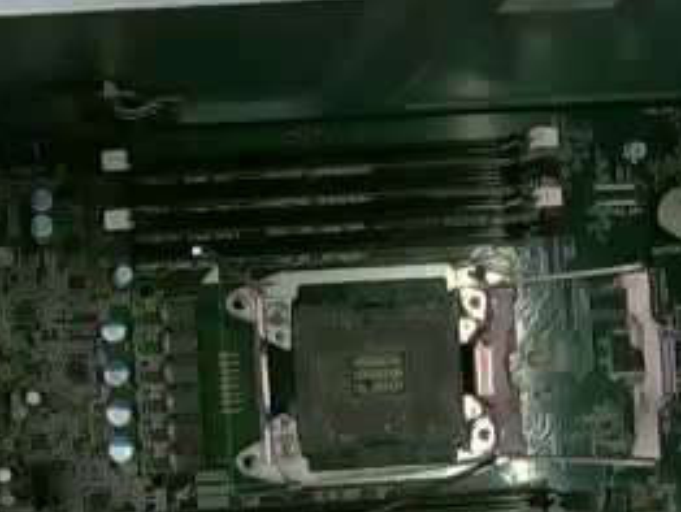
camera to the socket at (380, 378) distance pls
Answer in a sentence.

Along the camera's viewing axis, the socket at (380, 378) is 0.368 metres out.

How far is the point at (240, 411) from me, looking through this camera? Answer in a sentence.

The distance from the camera to the point at (240, 411) is 0.359 metres.

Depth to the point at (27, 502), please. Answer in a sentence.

The estimated depth of the point at (27, 502) from the camera is 0.339 metres.

